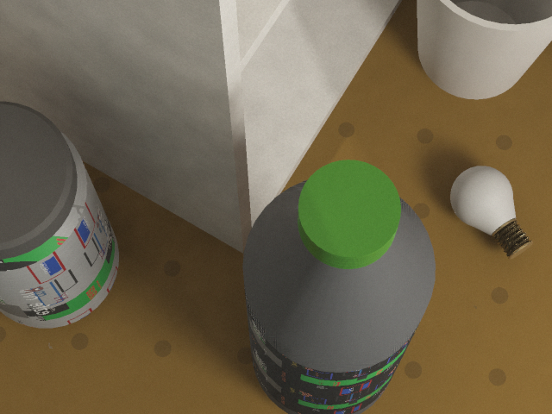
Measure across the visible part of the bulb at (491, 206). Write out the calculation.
Actual size ≈ 4.5 cm
Edge pixels: (459, 174), (530, 245)
Size in pixels = √((530 − 459)² + (245 − 174)²) = 100 px
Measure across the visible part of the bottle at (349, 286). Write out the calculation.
Actual size ≈ 6.4 cm
Edge pixels: (245, 296), (434, 279)
Size in pixels = √((434 − 245)² + (296 − 279)²) = 190 px
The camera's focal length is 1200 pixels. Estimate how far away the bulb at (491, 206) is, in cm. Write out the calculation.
Depth = focal length × actual size ÷ size in pixels = 1200 × 4.5 ÷ 100 = 54.0 cm
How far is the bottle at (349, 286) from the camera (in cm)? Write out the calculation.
Depth = focal length × actual size ÷ size in pixels = 1200 × 6.4 ÷ 190 = 40.4 cm
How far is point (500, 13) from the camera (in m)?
0.60
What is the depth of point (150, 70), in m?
0.41
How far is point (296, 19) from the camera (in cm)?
59.0
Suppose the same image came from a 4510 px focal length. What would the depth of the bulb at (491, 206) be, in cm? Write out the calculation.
Depth = focal length × actual size ÷ size in pixels = 4510 × 4.5 ÷ 100 = 202.9 cm
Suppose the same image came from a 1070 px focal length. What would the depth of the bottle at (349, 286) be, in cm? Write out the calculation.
Depth = focal length × actual size ÷ size in pixels = 1070 × 6.4 ÷ 190 = 36.0 cm
